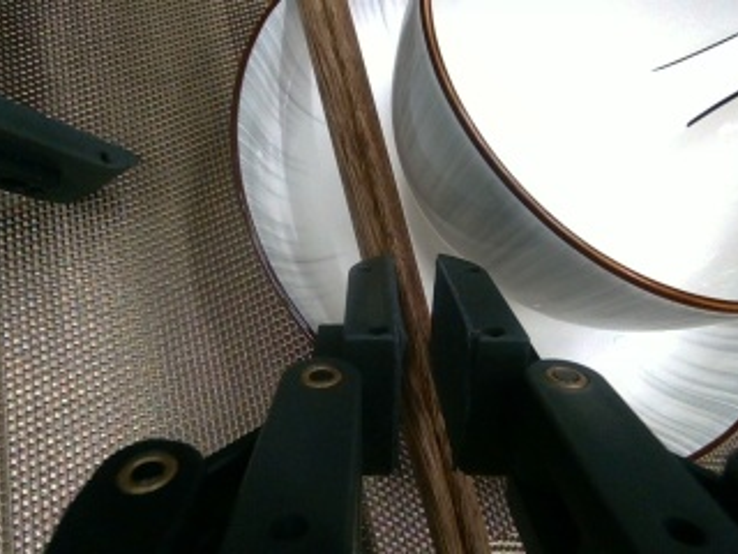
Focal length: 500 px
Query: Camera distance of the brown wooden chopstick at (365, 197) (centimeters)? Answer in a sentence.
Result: The camera is 11.5 centimeters from the brown wooden chopstick at (365, 197).
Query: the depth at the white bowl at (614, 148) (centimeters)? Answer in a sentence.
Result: The depth is 13.6 centimeters.
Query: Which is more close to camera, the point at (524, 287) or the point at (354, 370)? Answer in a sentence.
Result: It's the point at (354, 370).
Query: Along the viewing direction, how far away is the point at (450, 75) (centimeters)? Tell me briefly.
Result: 9.4 centimeters from the camera.
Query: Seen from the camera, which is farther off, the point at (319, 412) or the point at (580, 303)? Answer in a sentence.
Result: The point at (580, 303) is the more distant one.
